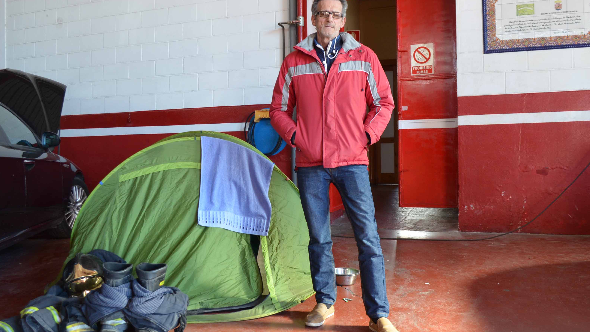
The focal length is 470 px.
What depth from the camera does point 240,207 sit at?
105 inches

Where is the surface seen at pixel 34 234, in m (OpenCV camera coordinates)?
(-1.86, 0.49, 3.32)

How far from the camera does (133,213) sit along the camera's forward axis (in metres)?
2.76

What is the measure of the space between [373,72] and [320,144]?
0.42 m

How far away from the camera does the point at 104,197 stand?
2.86m

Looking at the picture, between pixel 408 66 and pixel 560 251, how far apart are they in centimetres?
240

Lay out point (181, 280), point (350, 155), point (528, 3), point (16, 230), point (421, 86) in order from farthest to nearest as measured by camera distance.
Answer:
point (421, 86) → point (528, 3) → point (16, 230) → point (181, 280) → point (350, 155)

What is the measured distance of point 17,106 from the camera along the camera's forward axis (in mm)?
4134

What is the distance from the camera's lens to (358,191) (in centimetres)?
212

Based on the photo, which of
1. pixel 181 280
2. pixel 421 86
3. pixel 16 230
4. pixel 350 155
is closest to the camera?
pixel 350 155

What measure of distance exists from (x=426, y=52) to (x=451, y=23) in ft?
1.22

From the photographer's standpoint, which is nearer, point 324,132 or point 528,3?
point 324,132

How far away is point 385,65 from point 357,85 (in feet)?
23.1

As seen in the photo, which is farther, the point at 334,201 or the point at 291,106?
the point at 334,201

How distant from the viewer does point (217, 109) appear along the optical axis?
16.1 feet

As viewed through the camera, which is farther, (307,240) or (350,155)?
(307,240)

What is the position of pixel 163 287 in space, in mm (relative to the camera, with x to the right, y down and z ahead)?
(-629, 581, 2214)

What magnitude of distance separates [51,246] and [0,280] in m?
0.99

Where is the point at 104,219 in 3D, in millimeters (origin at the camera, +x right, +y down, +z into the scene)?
(-1138, 318, 2772)

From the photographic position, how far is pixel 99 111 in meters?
5.37

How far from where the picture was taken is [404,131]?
505 centimetres

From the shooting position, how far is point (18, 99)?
164 inches

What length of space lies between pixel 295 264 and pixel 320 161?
0.83 meters
